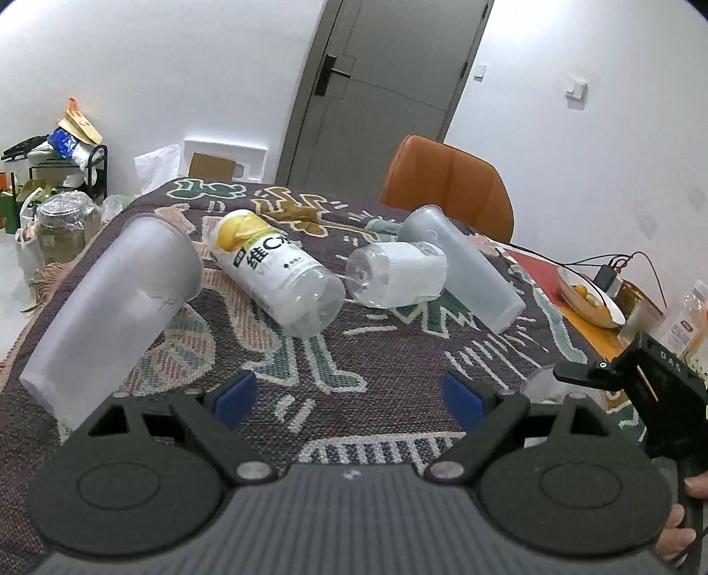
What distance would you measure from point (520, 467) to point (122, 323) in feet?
0.695

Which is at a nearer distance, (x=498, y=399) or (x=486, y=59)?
(x=498, y=399)

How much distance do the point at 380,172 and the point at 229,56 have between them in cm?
103.8

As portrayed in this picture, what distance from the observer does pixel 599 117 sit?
0.774m

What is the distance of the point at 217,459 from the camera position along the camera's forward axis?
0.061 metres

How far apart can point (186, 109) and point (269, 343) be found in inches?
62.84

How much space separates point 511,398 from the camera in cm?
9.3

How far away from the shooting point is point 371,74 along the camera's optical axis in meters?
1.405

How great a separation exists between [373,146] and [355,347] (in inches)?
63.49

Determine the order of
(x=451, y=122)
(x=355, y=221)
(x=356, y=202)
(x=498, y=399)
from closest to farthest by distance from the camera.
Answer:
(x=498, y=399) < (x=355, y=221) < (x=356, y=202) < (x=451, y=122)

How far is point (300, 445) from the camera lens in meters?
0.193

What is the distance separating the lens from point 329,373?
252 millimetres

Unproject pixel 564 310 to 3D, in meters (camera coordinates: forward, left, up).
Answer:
(0.533, -0.406, -0.028)

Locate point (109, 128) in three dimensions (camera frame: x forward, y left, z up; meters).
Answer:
(1.190, 1.252, 0.869)

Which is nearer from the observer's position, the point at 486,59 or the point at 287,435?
the point at 287,435

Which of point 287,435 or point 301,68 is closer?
point 287,435

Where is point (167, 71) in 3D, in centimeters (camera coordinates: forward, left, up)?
(113.2, 89.2, 109.0)

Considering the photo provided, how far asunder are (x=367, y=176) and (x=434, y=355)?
1611 mm

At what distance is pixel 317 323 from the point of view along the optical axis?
27.3cm

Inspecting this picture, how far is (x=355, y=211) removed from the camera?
551mm

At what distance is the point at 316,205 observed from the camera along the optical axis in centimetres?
52.4

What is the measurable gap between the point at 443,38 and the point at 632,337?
1.697m

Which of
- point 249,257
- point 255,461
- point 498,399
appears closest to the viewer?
point 255,461
